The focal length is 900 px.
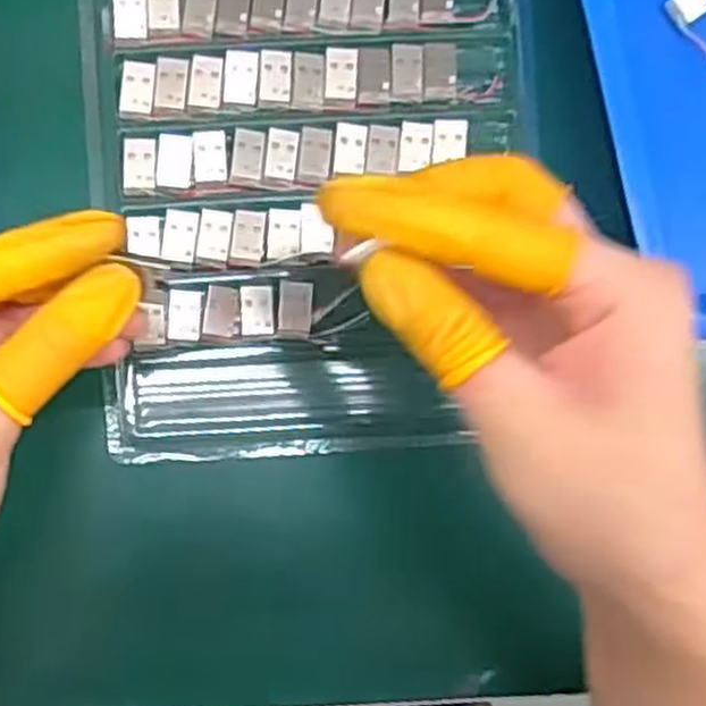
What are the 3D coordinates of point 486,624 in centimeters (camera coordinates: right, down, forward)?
(5.3, 11.4, 37.9)

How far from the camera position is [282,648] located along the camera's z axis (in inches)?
15.00

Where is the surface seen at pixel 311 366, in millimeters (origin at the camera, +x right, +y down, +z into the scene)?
(-17, 6, 336)

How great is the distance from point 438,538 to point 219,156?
0.608 ft

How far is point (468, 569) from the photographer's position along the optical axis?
1.273ft

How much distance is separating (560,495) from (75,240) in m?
0.142

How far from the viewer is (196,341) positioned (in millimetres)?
327

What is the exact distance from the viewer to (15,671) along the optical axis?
337mm

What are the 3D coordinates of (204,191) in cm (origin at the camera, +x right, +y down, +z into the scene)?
(-5.6, -5.9, 33.3)

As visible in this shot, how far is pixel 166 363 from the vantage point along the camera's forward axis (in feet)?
1.063

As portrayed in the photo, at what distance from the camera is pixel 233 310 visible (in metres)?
0.330

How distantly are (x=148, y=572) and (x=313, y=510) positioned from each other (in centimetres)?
7.9

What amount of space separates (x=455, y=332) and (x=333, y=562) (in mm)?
186

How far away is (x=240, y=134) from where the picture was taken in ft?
1.099

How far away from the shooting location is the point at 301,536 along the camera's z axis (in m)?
0.399

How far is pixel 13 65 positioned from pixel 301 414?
0.171 meters

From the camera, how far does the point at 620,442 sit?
0.237 m

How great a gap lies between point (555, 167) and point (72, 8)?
190mm
